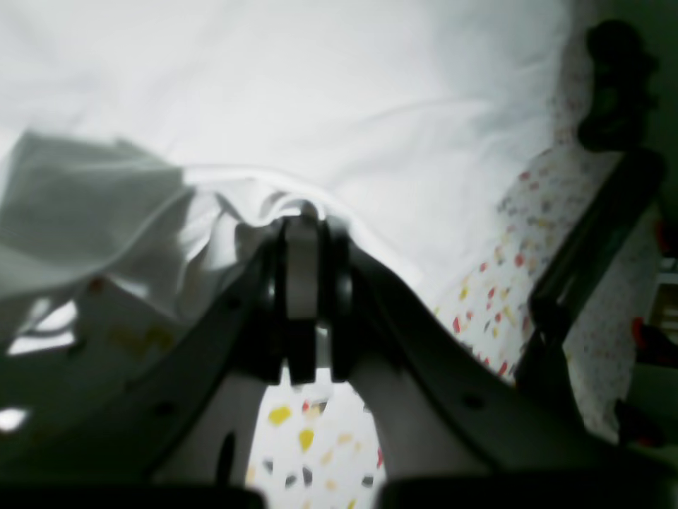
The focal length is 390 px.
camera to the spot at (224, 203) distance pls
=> It's about 19.1 centimetres away.
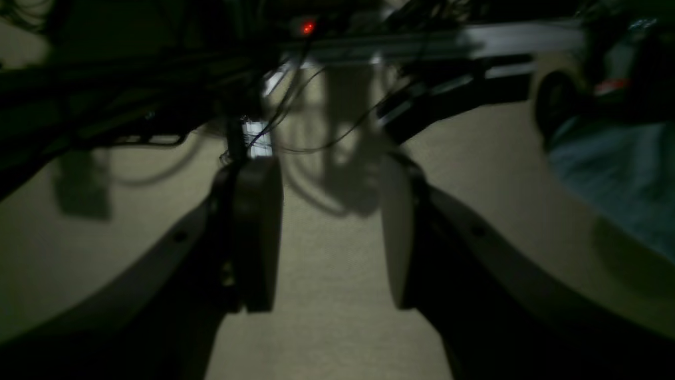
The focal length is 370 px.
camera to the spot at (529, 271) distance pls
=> It's about 6.7 centimetres away.
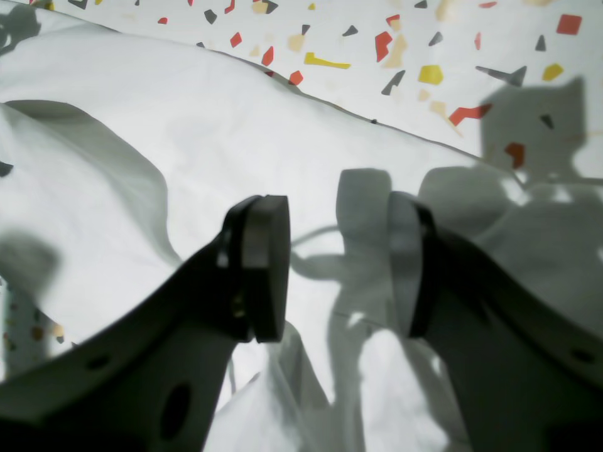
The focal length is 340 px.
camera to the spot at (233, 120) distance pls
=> It's about 22.1 centimetres away.
